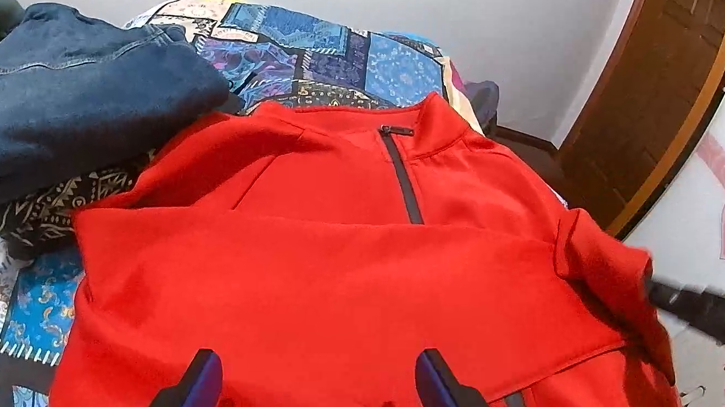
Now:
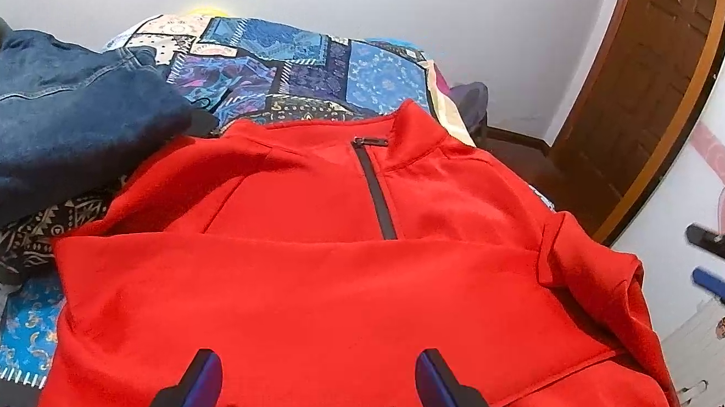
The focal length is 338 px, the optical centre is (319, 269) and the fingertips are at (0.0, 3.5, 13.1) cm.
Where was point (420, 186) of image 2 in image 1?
[445, 176]
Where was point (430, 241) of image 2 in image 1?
[453, 228]
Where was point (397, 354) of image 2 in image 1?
[413, 337]
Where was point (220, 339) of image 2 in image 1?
[239, 317]
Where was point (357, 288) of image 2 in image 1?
[385, 269]
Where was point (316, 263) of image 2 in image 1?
[341, 243]
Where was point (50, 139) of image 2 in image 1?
[78, 108]
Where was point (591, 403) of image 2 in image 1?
[601, 390]
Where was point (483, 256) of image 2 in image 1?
[504, 245]
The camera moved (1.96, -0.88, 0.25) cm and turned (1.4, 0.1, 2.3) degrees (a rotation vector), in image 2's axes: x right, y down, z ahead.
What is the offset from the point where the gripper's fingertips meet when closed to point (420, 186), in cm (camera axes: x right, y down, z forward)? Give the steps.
In image 1: (445, 176)
Lens distortion: too large to triangulate
Depth by eye ≈ 28.1 cm
Right of the camera ≈ 8.9 cm
Down from the camera ≈ -7.3 cm
From the fingertips = (right, down, depth) − fingertips = (8.9, -7.3, 28.1) − (0.0, 3.5, 13.1) = (8.9, -10.8, 15.0) cm
Would closing now pinch that exact spot? no
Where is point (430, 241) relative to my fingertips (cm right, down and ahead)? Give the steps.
In image 1: (453, 228)
Lens distortion: too large to triangulate
Depth by eye ≈ 24.9 cm
Right of the camera ≈ 8.5 cm
Down from the camera ≈ -2.1 cm
From the fingertips = (right, down, depth) − fingertips = (8.5, -2.1, 24.9) − (0.0, 3.5, 13.1) = (8.5, -5.6, 11.8) cm
Would closing now pinch that exact spot? no
